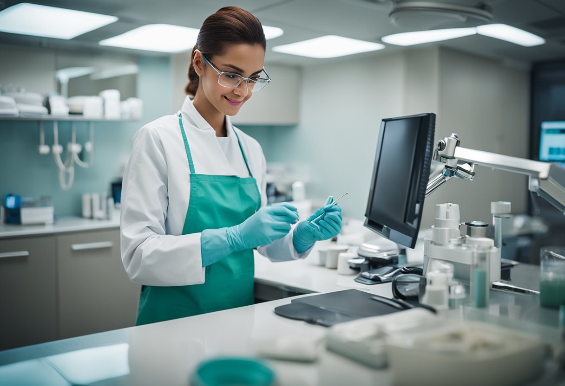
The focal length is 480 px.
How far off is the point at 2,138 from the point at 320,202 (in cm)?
259

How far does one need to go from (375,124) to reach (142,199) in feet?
9.69

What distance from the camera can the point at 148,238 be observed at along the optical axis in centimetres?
134

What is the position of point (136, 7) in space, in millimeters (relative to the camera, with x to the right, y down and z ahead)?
(-776, -992, 2533)

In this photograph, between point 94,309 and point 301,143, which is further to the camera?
point 301,143

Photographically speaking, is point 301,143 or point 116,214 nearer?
point 116,214

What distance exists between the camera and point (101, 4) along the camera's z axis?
2.48m

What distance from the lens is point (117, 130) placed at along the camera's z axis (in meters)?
3.81

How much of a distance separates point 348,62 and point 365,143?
76 centimetres

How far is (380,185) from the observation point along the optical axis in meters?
1.56

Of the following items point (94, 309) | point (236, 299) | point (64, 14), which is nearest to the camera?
point (236, 299)

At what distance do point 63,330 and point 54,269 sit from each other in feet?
1.31

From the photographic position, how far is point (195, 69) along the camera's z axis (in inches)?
61.5

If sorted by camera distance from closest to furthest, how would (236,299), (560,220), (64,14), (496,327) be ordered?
(496,327), (236,299), (64,14), (560,220)

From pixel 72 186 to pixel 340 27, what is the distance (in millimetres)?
2301

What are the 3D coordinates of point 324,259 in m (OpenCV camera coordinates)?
(0.17, 0.27, 1.94)

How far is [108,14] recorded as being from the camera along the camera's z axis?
266 centimetres

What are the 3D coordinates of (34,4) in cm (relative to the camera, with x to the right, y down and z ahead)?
(-129, -98, 247)

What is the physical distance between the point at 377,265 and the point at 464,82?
2808 mm

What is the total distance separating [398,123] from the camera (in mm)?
1475

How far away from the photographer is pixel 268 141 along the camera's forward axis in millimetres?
5070

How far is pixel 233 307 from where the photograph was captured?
1596 mm

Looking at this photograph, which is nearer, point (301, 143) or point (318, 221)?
point (318, 221)
